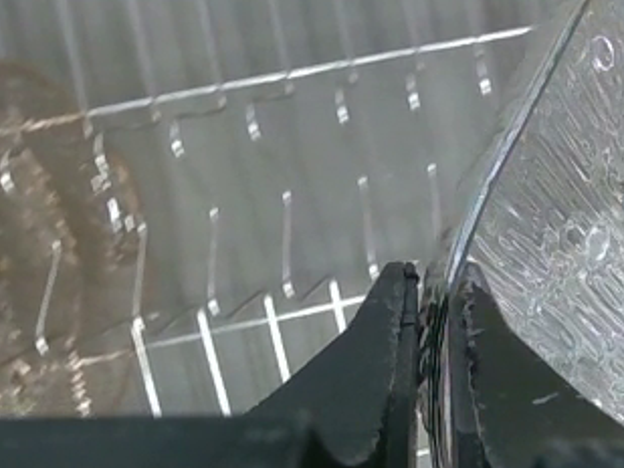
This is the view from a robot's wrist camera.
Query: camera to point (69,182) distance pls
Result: 37.2 cm
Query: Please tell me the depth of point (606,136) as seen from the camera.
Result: 17.0 cm
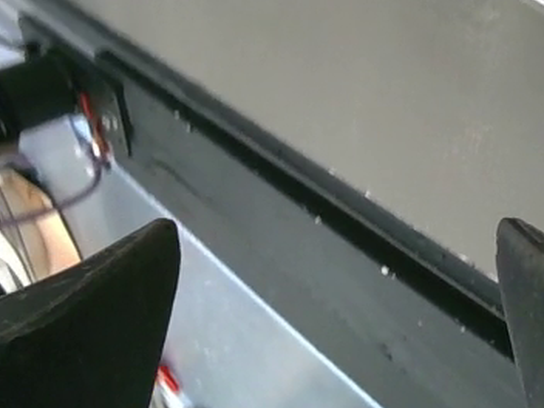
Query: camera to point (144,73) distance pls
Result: 46.5 cm
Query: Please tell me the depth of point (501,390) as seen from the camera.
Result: 29.1 cm
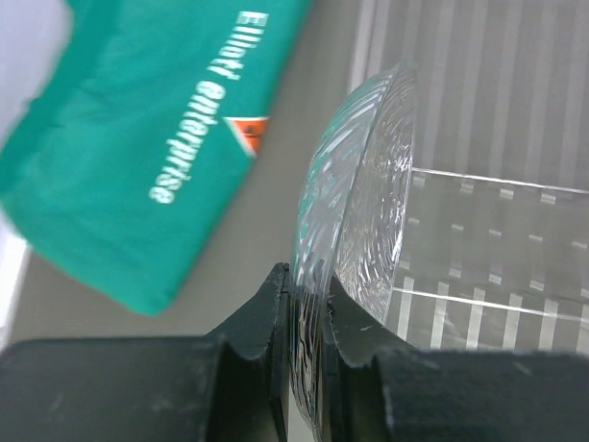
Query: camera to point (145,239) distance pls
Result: 35.2 cm
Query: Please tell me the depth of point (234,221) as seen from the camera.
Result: 37.7 cm
